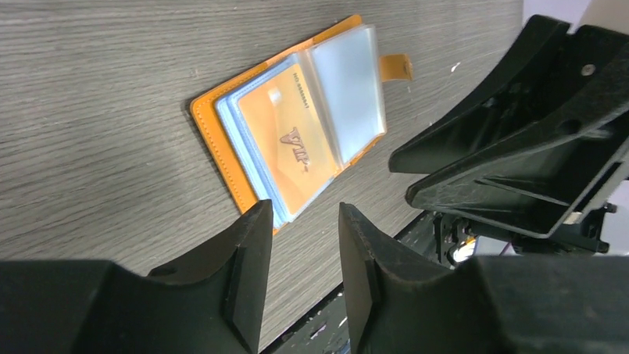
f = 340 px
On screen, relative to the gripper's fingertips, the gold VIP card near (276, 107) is higher.
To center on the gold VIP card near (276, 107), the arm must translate left.
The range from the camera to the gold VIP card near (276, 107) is 8.2 inches.
